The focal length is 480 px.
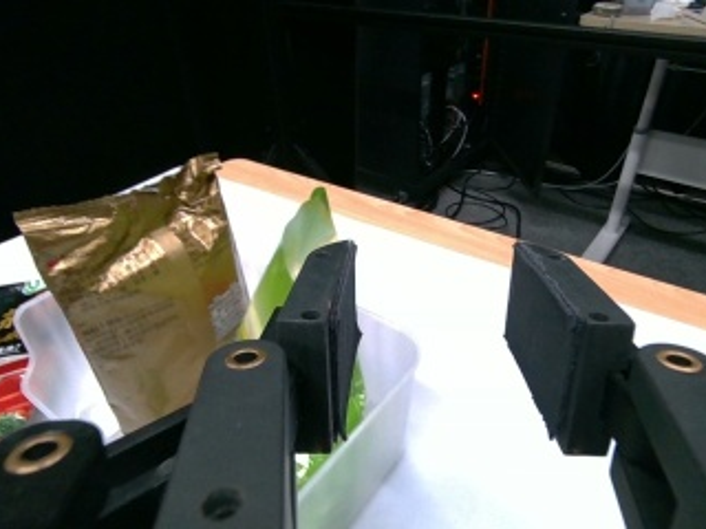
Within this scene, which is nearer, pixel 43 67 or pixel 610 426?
pixel 610 426

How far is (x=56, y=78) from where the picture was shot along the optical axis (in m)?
1.186

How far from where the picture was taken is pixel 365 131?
1.587m

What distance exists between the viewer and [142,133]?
1.392 m

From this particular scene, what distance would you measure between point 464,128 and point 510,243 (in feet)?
5.097

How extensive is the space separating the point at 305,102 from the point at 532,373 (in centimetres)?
167.2

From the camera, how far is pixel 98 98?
1271 millimetres

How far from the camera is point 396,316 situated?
0.412m

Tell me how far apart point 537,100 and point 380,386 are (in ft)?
5.095

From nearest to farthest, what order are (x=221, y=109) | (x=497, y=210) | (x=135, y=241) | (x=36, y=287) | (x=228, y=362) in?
1. (x=228, y=362)
2. (x=135, y=241)
3. (x=36, y=287)
4. (x=221, y=109)
5. (x=497, y=210)

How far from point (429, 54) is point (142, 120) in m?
0.999

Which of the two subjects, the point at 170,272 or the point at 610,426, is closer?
the point at 610,426

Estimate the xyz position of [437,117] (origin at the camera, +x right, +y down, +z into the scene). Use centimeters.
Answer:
(34.2, -58.6, 189.1)

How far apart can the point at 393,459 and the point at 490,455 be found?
2.50 inches

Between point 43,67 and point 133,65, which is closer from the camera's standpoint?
point 43,67

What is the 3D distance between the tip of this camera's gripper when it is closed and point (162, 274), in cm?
14.4

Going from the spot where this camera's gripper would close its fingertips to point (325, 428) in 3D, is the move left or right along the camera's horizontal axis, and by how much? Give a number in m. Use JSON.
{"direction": "left", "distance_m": 0.022}

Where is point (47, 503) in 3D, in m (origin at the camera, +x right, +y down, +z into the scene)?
(-0.030, 0.024, 0.050)

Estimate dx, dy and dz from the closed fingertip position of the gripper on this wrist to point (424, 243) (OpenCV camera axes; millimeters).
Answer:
(58, -29, 389)

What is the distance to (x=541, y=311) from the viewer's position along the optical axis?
8.6 centimetres

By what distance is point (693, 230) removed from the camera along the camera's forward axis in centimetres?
163.6

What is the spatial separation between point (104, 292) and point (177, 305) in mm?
32

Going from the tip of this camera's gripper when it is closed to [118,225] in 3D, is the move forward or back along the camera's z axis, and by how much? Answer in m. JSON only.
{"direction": "forward", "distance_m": 0.087}

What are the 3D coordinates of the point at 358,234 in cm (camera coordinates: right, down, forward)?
(0.7, -3.2, 52.3)

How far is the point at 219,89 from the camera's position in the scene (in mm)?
1552

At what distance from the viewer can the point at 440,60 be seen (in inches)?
70.16

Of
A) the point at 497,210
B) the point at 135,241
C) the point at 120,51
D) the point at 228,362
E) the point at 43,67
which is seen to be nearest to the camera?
the point at 228,362
